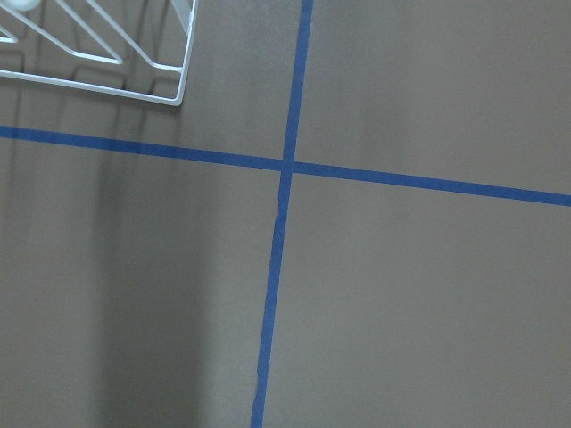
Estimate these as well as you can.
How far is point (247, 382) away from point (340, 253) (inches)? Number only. 5.4
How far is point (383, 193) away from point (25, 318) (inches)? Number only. 12.7
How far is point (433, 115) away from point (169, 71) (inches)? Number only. 9.1
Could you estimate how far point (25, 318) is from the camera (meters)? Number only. 0.345
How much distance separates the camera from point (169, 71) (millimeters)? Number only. 352
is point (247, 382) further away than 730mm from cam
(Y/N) N
